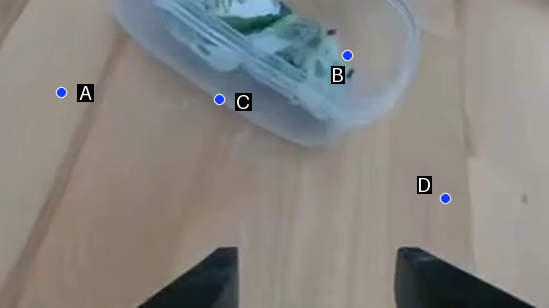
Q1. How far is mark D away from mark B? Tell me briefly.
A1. Approximately 9.6 centimeters.

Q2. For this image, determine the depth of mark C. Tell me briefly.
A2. Looks like 25.8 centimeters.

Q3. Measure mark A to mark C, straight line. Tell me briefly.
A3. Around 6.9 centimeters.

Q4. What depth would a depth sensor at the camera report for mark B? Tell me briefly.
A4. Roughly 31.3 centimeters from the viewpoint.

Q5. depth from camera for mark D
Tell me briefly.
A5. Estimated at 28.4 centimeters.

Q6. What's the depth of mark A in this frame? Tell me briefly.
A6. Around 23.0 centimeters.

